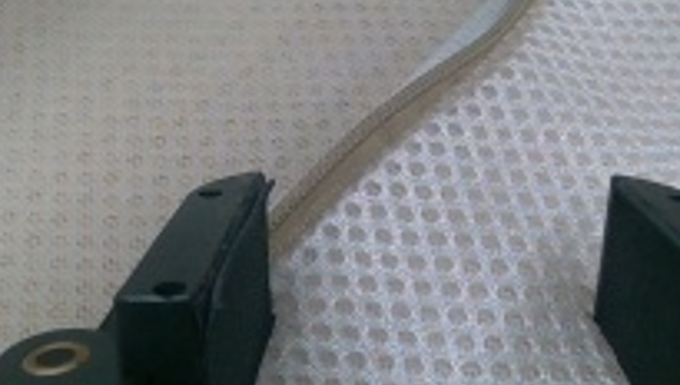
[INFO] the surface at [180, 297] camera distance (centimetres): 6.9
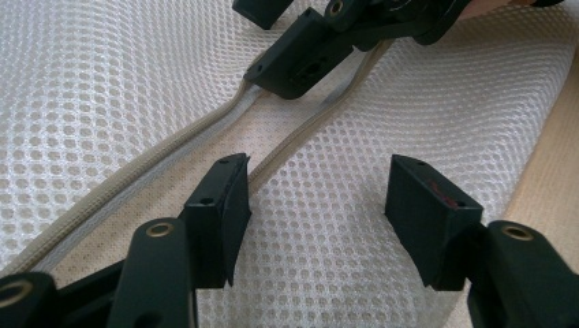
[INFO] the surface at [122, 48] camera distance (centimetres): 14.5
